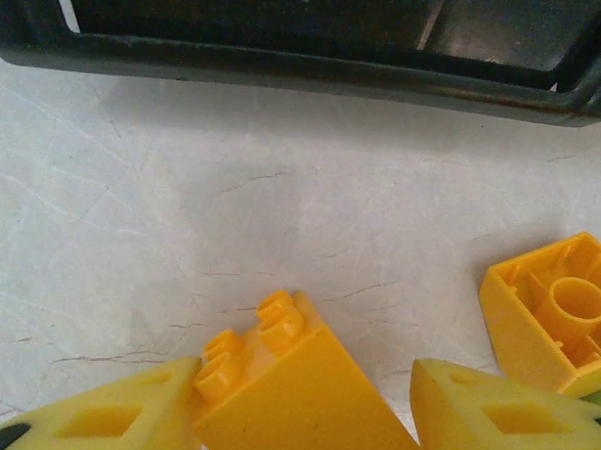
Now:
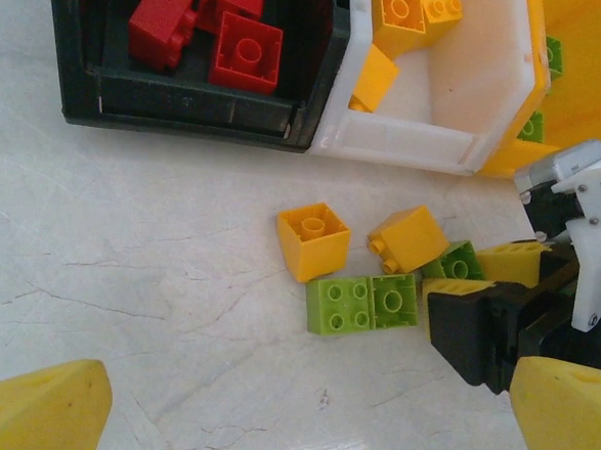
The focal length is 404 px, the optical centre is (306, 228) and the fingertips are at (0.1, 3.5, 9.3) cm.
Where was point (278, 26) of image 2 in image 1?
out of view
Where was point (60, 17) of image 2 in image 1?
out of view
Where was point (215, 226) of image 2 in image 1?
[353, 279]
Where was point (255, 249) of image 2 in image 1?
[432, 325]
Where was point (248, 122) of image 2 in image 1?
[467, 48]
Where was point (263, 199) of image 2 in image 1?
[455, 223]
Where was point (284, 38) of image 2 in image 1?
out of view
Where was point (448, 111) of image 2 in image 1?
out of view
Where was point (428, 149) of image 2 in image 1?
out of view
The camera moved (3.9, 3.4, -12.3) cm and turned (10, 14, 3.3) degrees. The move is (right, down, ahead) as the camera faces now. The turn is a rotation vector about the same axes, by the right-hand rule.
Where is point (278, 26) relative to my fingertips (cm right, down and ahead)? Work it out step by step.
In image 1: out of view, so can't triangulate
Estimated depth ≈ 25.0 cm
Right of the camera ≈ -1.7 cm
Down from the camera ≈ -12.7 cm
From the fingertips = (right, down, depth) − fingertips = (-1.7, -12.7, 25.0) − (0.1, 3.5, 9.3) = (-1.8, -16.2, 15.7) cm
Between the fingers? no
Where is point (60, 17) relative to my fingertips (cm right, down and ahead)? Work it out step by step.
In image 1: out of view, so can't triangulate
Estimated depth ≈ 15.1 cm
Right of the camera ≈ -9.3 cm
Down from the camera ≈ -8.0 cm
From the fingertips = (right, down, depth) − fingertips = (-9.3, -8.0, 15.1) − (0.1, 3.5, 9.3) = (-9.4, -11.5, 5.8) cm
Between the fingers? no
